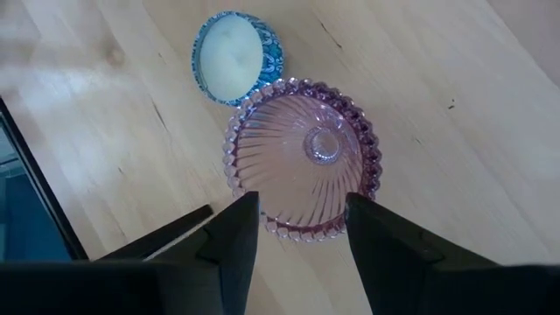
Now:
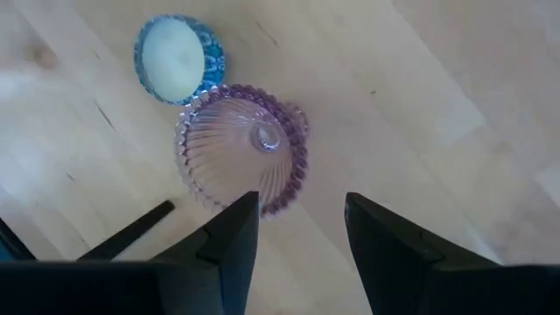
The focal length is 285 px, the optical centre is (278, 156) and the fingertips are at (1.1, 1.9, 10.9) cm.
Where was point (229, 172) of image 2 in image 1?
[277, 179]
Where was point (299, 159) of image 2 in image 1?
[371, 178]
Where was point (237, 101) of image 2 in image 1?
[301, 99]
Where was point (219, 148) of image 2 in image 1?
[271, 150]
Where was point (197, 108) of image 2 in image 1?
[256, 103]
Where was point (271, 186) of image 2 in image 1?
[325, 203]
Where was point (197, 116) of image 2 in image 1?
[254, 112]
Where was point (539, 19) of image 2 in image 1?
out of view
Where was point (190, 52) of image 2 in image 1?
[249, 49]
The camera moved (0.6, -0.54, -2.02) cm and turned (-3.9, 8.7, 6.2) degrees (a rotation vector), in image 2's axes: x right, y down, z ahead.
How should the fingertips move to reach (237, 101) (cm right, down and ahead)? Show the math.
In image 1: (301, 99)
Lens distortion: small
With the camera's turn undone = (301, 99) rotated by (3.9, -8.7, -6.2) degrees = (250, 79)
Shift in y = 79 − 101 = -22 px
Pixels from centre = 79 − 156 = -77 px
Depth = (focal length × move down − pixels from centre × move ahead) / shift = (285 × (-0.54) − (-77) × (-2.02)) / (-22) = (-153.9 − 155.54) / (-22) = -309.44 / (-22) = 14.1 cm
Right of the camera = (x − centre x) × depth / focal length = (237 − 278) × 14.1 / 285 = -2.0 cm
Down from the camera = (y − centre y) × depth / focal length = (101 − 156) × 14.1 / 285 = -2.7 cm
Offset = (right, down, depth) − fingertips = (-2.0, -2.7, 14.1) − (1.1, 1.9, 10.9) = (-3.1, -4.6, 3.2) cm
Between the fingers? no
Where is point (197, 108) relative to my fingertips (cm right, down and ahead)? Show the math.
In image 1: (256, 103)
Lens distortion: small
With the camera's turn undone = (256, 103) rotated by (3.9, -8.7, -6.2) degrees = (204, 86)
Shift in y = 86 − 108 = -22 px
Pixels from centre = 86 − 156 = -70 px
Depth = (focal length × move down − pixels from centre × move ahead) / shift = (285 × (-0.54) − (-70) × (-2.02)) / (-22) = (-153.9 − 141.4) / (-22) = -295.3 / (-22) = 13.4 cm
Right of the camera = (x − centre x) × depth / focal length = (197 − 278) × 13.4 / 285 = -3.8 cm
Down from the camera = (y − centre y) × depth / focal length = (108 − 156) × 13.4 / 285 = -2.3 cm
Offset = (right, down, depth) − fingertips = (-3.8, -2.3, 13.4) − (1.1, 1.9, 10.9) = (-4.9, -4.2, 2.5) cm
Between the fingers? no
